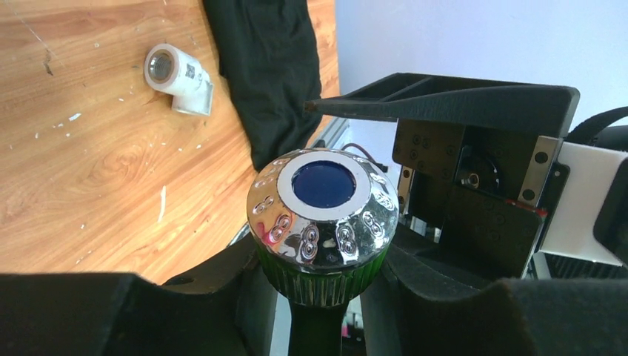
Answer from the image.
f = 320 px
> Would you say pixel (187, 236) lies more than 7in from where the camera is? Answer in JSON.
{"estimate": true}
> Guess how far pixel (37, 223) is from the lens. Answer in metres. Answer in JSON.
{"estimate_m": 0.204}
